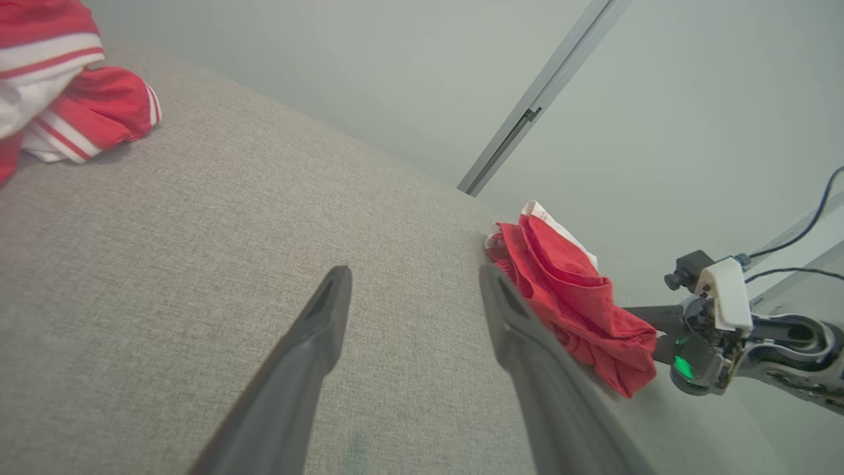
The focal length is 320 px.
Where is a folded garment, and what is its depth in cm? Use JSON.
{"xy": [568, 283], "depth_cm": 29.0}
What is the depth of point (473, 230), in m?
0.384
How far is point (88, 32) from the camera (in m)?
0.186
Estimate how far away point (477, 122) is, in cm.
70.8
